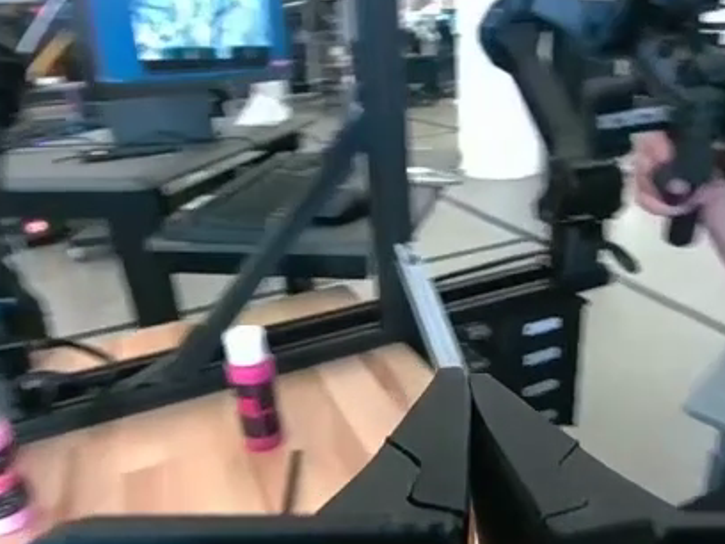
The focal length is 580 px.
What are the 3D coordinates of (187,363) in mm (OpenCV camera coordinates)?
(-157, 83, 531)

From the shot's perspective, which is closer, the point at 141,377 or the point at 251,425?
the point at 251,425

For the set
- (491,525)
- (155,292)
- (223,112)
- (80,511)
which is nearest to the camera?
(491,525)

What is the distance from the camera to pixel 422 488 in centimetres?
6.2

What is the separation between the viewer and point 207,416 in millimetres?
509

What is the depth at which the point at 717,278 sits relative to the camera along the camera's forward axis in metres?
2.556

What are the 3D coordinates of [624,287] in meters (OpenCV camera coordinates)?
(1.203, 0.069, 2.543)

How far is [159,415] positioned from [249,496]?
0.490 ft

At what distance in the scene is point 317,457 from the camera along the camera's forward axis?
445mm

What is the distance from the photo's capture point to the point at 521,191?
4.057m

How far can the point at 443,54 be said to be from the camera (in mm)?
4568

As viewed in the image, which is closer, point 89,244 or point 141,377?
point 141,377

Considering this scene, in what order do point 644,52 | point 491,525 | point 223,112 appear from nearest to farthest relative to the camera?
1. point 491,525
2. point 644,52
3. point 223,112

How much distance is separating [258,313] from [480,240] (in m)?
2.648

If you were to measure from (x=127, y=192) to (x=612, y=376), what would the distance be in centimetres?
168.0

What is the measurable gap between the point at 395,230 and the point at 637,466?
1.314 meters

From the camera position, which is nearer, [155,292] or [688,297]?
[155,292]

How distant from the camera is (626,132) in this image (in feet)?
1.544

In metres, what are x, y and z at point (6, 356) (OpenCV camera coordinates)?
(-0.289, 0.069, 0.490)

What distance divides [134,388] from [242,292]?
0.415 feet

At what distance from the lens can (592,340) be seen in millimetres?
2133

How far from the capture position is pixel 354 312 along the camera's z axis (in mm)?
631

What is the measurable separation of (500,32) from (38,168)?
2.261 ft
